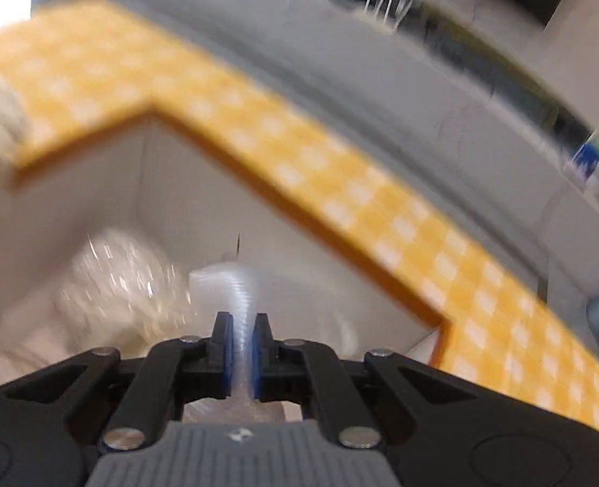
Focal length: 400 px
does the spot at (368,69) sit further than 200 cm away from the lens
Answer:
no
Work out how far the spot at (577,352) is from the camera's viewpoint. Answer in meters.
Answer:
Roughly 0.438 m from the viewpoint.
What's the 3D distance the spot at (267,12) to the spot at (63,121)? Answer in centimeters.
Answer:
Around 157.3 cm, point to point.
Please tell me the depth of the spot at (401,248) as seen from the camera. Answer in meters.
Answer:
Depth: 0.408 m.
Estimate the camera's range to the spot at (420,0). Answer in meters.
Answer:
Its depth is about 1.465 m.
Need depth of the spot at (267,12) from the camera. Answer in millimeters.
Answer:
It's 1598 mm away.
